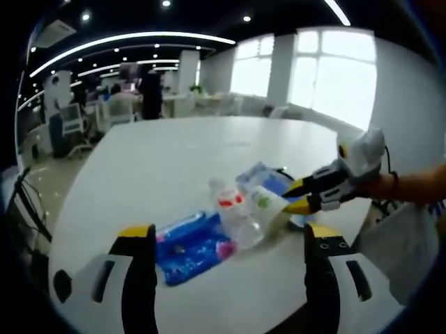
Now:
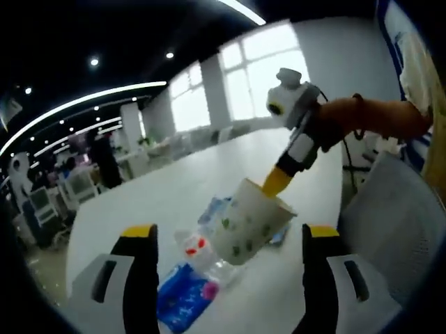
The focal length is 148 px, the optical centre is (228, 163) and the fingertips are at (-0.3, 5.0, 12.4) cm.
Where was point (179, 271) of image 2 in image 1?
[201, 220]
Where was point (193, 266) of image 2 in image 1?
[222, 218]
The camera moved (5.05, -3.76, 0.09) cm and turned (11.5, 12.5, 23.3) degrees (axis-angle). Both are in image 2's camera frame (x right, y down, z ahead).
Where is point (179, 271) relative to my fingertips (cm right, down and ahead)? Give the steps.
Match in image 1: (201, 220)
Lens distortion: too large to triangulate
Estimated depth ≈ 19.8 cm
Right of the camera ≈ -8.7 cm
Down from the camera ≈ 19.2 cm
From the fingertips = (right, down, depth) − fingertips = (-8.7, 19.2, 19.8) − (-0.3, 5.0, 12.4) = (-8.4, 14.2, 7.4) cm
Between the fingers? no
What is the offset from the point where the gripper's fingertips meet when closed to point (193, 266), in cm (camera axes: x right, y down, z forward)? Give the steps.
Match in image 1: (222, 218)
Lens distortion: too large to triangulate
Estimated depth ≈ 20.8 cm
Right of the camera ≈ -6.2 cm
Down from the camera ≈ 18.1 cm
From the fingertips = (right, down, depth) − fingertips = (-6.2, 18.1, 20.8) − (-0.3, 5.0, 12.4) = (-5.9, 13.1, 8.4) cm
Between the fingers? no
